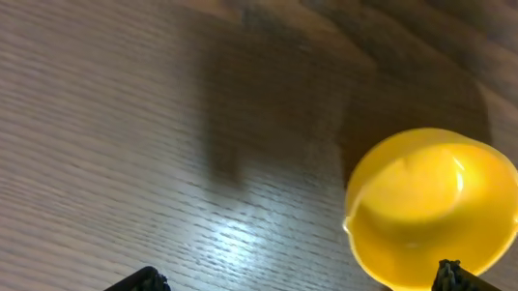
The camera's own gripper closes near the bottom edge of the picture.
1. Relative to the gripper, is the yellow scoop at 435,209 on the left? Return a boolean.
False
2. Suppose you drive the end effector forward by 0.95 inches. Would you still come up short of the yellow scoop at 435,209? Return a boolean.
True
